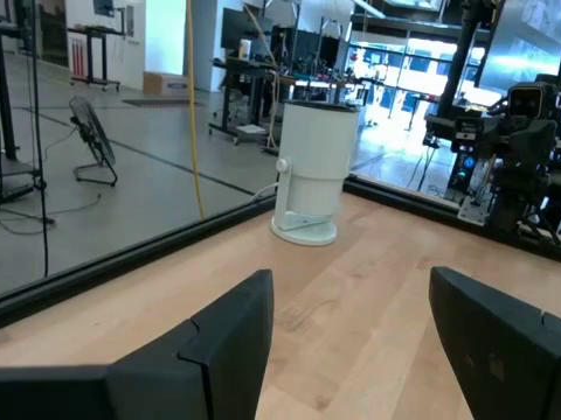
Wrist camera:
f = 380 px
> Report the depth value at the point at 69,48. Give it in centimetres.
516.9 centimetres
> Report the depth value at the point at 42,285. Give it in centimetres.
36.3 centimetres
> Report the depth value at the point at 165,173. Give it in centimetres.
334.1 centimetres
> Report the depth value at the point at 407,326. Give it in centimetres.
40.2 centimetres
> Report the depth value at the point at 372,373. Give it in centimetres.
33.1 centimetres
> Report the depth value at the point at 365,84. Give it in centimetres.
461.2 centimetres
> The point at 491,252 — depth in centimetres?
62.5 centimetres
